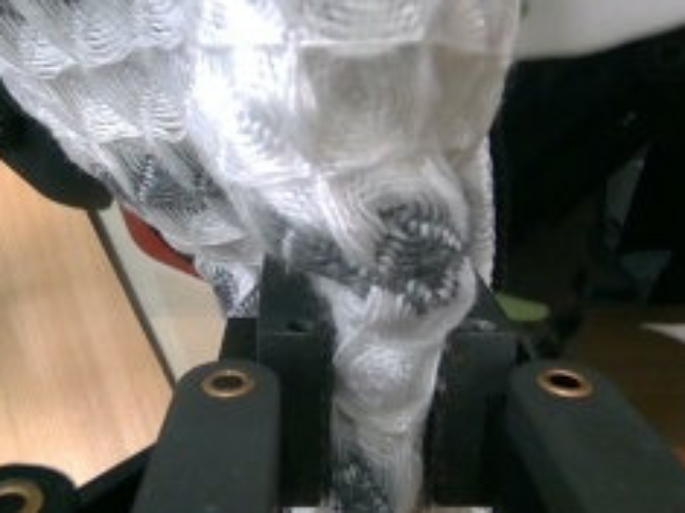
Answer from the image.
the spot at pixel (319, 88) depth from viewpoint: 0.065 meters
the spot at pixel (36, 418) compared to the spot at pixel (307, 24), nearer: the spot at pixel (307, 24)
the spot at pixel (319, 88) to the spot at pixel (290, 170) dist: 0.010 meters
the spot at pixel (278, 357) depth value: 0.076 meters
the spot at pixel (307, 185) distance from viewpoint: 0.070 meters
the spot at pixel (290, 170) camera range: 0.070 meters
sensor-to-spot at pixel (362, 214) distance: 0.071 meters
